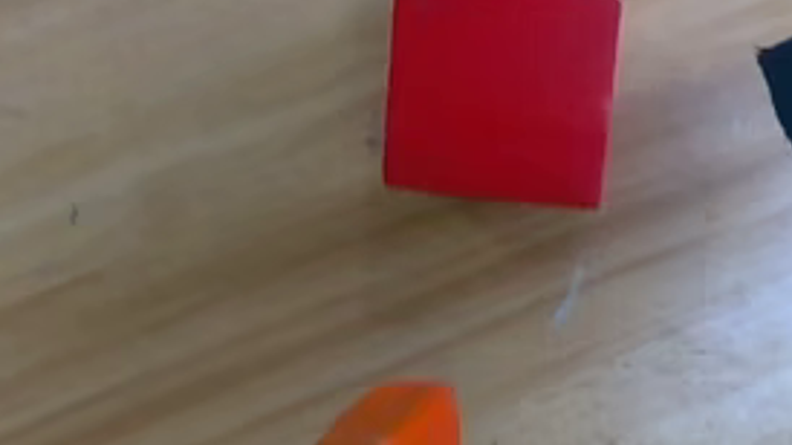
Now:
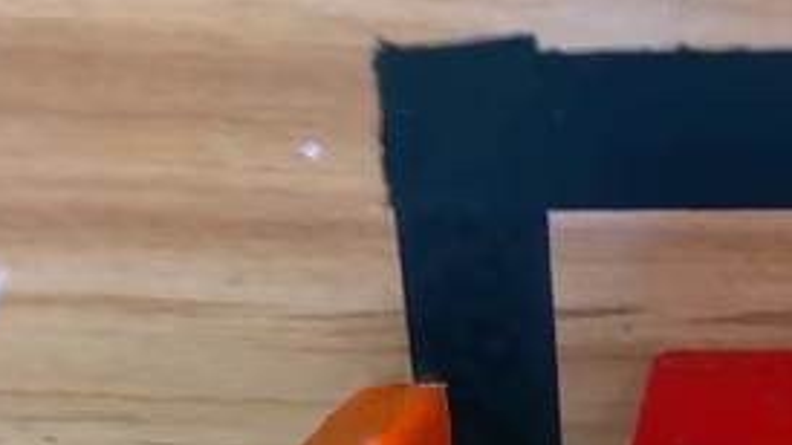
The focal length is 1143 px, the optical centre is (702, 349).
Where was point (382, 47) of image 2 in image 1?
[760, 52]
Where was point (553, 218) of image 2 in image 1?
out of view
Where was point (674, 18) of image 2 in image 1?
out of view
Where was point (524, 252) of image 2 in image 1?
out of view
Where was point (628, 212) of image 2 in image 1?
out of view
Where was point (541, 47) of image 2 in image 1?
out of view
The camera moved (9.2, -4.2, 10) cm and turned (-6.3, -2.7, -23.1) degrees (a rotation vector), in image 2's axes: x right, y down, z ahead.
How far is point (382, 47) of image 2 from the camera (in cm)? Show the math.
Same point in image 1: (760, 52)
Lens distortion: small
With the camera's turn undone = (760, 52) rotated by (6.3, 2.7, 23.1) degrees = (958, -25)
Shift in x = 958 - 382 = 576 px
Pixels from centre = 958 - 702 = 256 px
Depth = (focal length * move right - pixels from centre * move ahead) / shift = (1143 * 9.2 - 256 * 10) / 576 = (10515.6 - 2560) / 576 = 7955.6 / 576 = 13.8 cm
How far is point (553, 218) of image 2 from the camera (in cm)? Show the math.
Same point in image 1: out of view, so can't triangulate
Depth by eye: about 14.5 cm
